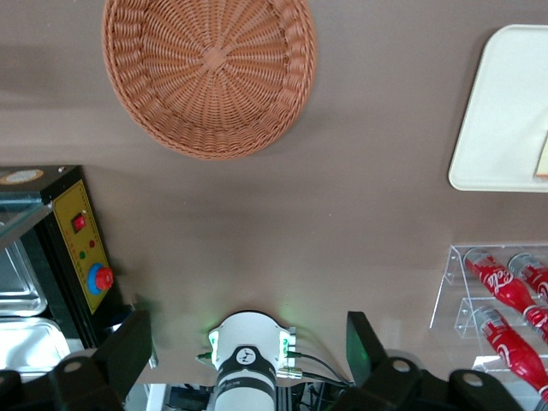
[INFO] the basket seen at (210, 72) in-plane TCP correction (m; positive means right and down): -0.09, -0.20
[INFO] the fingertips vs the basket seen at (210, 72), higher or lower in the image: lower
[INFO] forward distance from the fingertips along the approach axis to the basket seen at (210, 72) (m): 0.38
